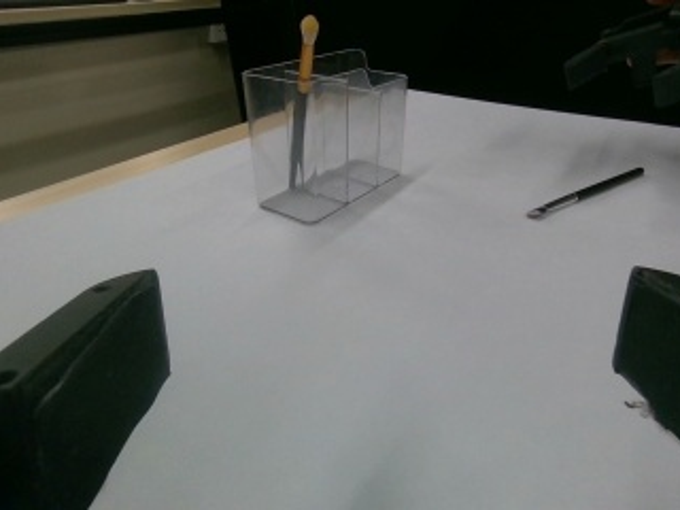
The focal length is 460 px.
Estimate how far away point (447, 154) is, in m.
0.461
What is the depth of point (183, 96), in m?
1.675
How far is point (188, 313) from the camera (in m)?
0.255
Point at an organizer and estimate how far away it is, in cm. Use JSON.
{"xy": [326, 130], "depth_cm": 31.2}
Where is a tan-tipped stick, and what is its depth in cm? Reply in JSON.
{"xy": [304, 77], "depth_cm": 31.2}
